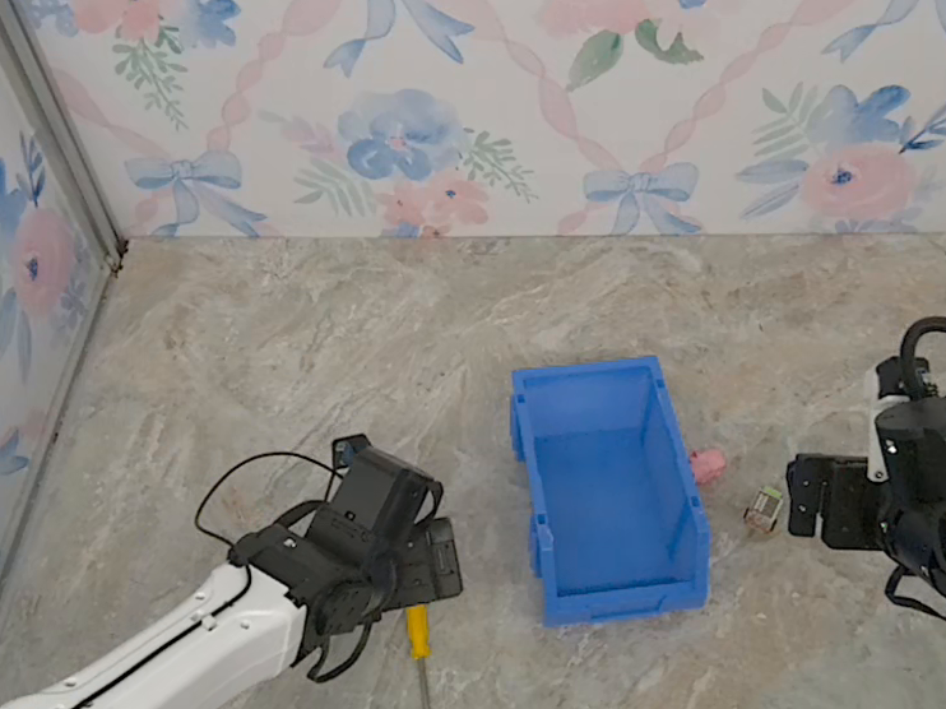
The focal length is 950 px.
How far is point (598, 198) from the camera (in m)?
1.208
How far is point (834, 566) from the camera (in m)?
0.951
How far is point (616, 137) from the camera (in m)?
1.143
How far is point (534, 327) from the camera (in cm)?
114.6
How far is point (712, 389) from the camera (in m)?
1.089
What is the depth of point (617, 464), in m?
1.016
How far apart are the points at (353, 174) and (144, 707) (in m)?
0.801
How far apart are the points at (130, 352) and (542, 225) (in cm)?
53.0
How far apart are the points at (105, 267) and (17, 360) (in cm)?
24.3
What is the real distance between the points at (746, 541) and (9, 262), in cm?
84.0
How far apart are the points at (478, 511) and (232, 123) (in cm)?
54.3
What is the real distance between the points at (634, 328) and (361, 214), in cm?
38.0
